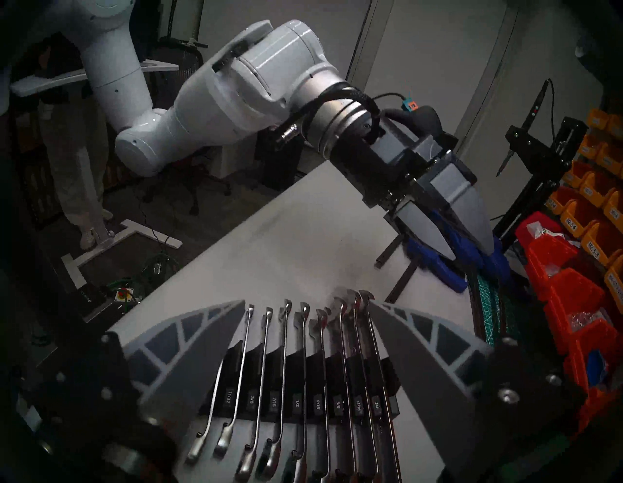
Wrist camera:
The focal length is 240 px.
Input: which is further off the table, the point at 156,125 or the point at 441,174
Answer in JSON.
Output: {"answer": "point at 441,174"}
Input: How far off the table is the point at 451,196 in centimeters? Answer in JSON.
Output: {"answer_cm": 19.1}
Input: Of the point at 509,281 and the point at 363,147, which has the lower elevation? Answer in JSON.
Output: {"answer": "point at 509,281"}
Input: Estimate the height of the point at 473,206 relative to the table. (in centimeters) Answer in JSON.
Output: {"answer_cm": 19.0}
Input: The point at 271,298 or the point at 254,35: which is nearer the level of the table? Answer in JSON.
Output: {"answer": "point at 271,298"}
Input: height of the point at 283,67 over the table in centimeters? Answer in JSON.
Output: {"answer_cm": 22.7}
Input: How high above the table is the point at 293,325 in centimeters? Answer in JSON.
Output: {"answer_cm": 0.0}
